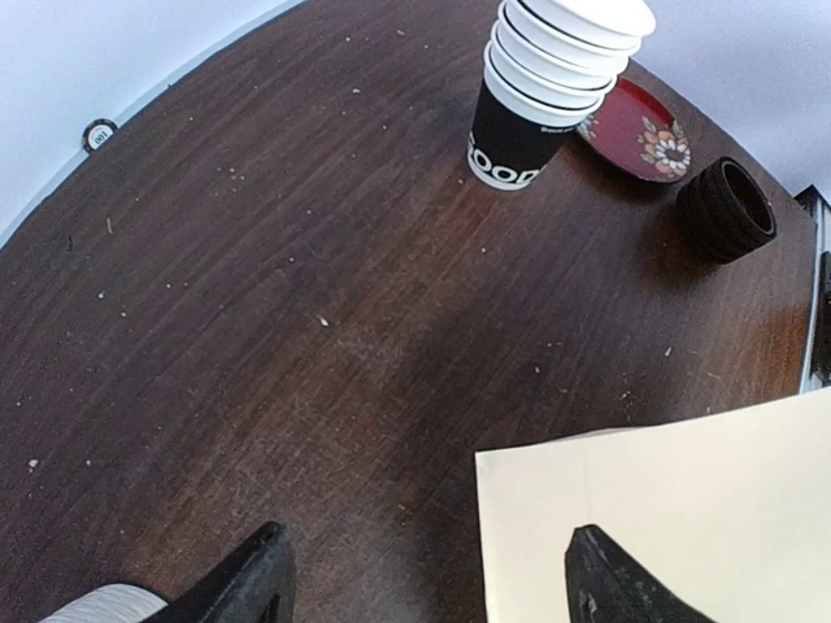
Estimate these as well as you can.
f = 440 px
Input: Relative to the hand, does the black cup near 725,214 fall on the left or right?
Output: Looks like right.
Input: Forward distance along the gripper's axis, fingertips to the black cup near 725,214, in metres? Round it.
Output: 0.26 m.
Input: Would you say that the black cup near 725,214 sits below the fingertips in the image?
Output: No.
